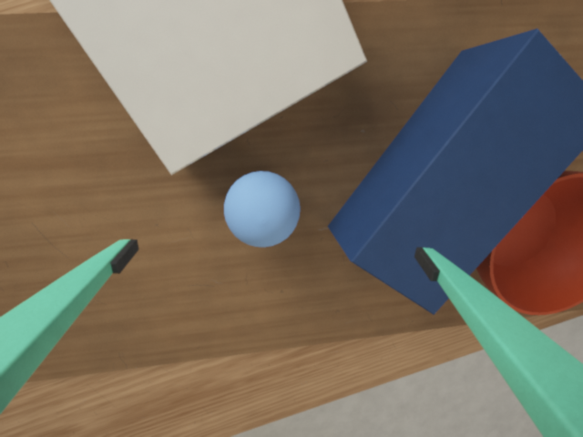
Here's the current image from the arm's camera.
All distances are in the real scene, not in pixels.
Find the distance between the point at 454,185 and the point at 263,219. 94 millimeters
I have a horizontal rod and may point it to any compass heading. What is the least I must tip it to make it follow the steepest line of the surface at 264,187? 50 deg
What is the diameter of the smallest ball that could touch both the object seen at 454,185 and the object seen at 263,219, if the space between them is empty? 26 millimeters
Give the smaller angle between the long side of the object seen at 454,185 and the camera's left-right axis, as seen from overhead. 54 deg
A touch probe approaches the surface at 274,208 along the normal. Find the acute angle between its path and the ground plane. 66 deg
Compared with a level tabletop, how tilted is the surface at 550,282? 65 deg
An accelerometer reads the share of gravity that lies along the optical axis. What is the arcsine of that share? 71 deg
